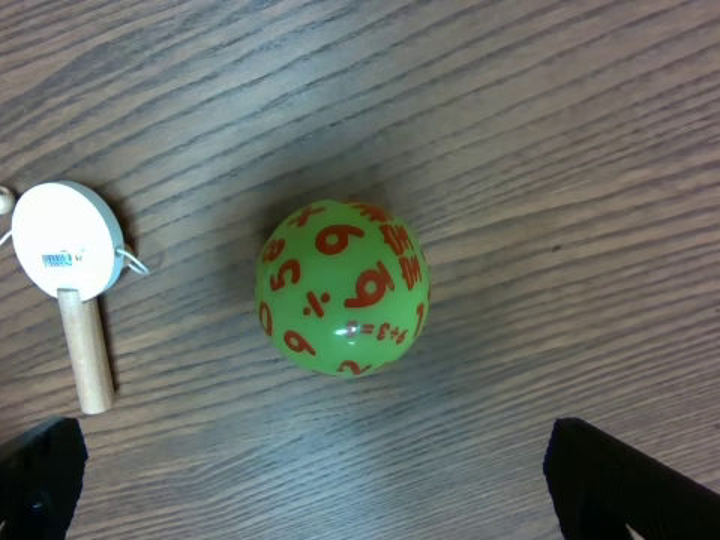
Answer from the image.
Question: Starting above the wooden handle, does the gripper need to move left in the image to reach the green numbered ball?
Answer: no

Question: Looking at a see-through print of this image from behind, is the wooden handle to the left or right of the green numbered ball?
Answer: right

